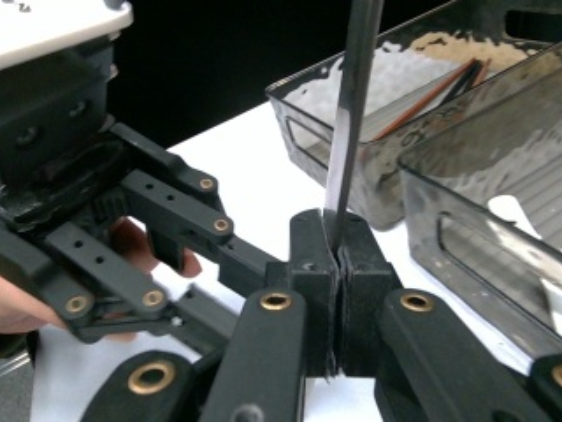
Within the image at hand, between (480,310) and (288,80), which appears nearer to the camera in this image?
(480,310)

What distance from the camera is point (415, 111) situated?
381 millimetres

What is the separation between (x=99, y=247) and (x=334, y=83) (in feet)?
0.99

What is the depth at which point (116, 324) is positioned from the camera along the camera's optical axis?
12.5 centimetres

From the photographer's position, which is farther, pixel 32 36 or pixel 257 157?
pixel 257 157

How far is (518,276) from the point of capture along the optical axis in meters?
0.22

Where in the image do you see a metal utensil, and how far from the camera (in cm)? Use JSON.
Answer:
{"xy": [350, 123], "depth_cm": 7.6}

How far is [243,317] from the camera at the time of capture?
6.5 cm

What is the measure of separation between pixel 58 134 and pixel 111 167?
2.3cm

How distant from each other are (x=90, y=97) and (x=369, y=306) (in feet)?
0.41

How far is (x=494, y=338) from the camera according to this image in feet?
0.65

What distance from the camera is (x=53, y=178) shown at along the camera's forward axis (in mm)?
145

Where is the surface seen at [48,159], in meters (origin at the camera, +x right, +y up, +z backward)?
(-0.088, 0.020, -0.144)

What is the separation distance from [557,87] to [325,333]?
26.1 centimetres

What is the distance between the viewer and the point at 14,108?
0.12 meters

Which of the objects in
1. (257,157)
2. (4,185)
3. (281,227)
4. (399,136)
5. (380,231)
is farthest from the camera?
(257,157)

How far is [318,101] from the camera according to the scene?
0.38 metres

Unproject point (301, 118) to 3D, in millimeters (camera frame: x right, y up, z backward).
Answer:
(16, 71, -294)
